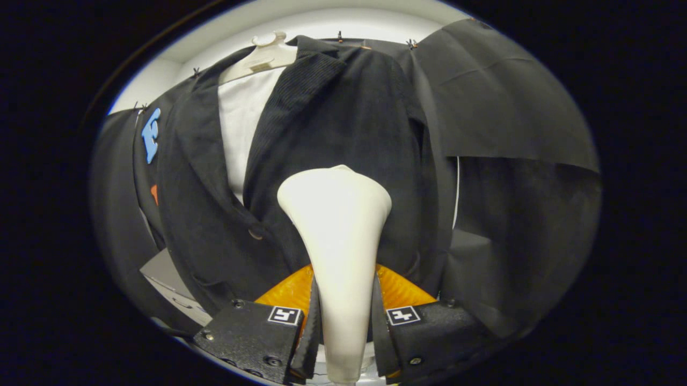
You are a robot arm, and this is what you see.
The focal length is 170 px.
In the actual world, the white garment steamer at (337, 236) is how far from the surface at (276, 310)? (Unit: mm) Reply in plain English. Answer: It's about 70 mm.
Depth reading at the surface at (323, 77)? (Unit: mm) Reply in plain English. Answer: 142 mm or so.
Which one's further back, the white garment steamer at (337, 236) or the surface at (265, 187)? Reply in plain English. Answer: The more distant is the surface at (265, 187).
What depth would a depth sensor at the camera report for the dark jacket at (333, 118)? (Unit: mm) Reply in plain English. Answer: Close to 163 mm.
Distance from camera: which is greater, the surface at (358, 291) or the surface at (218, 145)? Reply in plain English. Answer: Looks like the surface at (218, 145).
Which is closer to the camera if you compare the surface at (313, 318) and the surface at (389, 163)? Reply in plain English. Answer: The surface at (313, 318), by the look of it.
